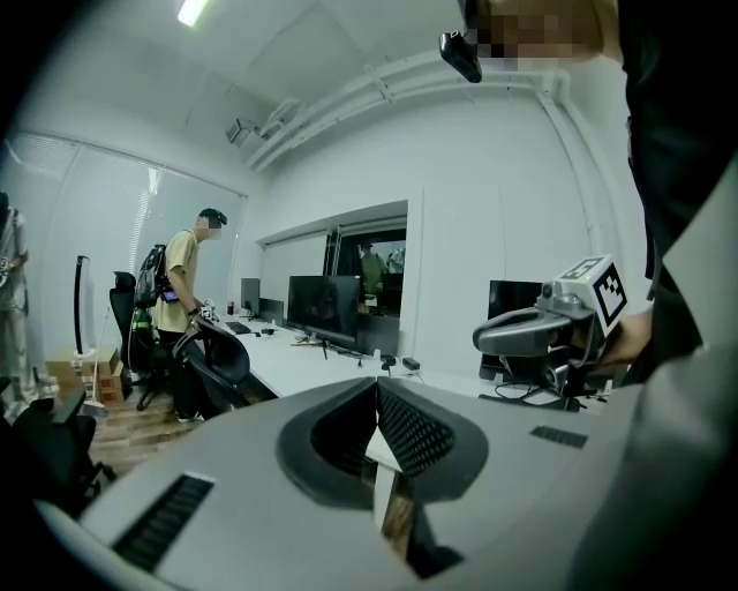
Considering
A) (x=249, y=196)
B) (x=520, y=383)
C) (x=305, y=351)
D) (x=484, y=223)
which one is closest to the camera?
(x=520, y=383)

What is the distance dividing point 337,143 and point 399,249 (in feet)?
4.742

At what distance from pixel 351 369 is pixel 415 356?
0.395 metres

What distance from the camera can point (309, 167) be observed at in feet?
5.665

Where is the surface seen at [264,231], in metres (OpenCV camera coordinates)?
(-1.455, -0.840, 2.074)

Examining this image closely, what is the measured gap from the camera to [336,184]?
1.448 meters

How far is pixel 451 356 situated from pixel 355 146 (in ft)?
6.382

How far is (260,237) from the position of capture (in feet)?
6.976

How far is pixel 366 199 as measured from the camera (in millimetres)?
1257

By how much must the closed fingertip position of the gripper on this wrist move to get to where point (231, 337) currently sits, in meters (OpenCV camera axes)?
(-0.415, 0.076, 0.306)

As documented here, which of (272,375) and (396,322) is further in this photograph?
(396,322)

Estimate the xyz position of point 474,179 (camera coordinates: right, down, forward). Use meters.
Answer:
(0.633, -0.702, 0.869)

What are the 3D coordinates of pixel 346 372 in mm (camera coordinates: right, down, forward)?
(-120, 376, 779)

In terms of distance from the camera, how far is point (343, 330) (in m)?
0.945

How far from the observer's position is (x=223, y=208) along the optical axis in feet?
5.721

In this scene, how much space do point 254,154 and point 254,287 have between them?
1.778 meters

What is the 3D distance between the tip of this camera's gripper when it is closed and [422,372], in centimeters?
84.4

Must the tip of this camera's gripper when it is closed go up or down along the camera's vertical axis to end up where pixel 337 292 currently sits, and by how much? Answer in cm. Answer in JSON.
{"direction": "up", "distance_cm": 5.7}

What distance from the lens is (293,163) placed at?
6.436ft

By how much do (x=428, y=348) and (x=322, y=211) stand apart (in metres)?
1.437

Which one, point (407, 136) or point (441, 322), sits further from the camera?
point (407, 136)

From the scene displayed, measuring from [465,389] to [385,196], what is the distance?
1.274 meters

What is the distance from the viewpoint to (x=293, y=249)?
1904 mm

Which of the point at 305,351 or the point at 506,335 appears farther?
the point at 305,351

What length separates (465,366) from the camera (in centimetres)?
83.3

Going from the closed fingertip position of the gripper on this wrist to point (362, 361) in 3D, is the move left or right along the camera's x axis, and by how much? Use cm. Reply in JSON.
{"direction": "left", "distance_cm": 5.9}

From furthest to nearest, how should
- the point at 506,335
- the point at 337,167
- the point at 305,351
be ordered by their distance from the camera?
the point at 337,167, the point at 305,351, the point at 506,335
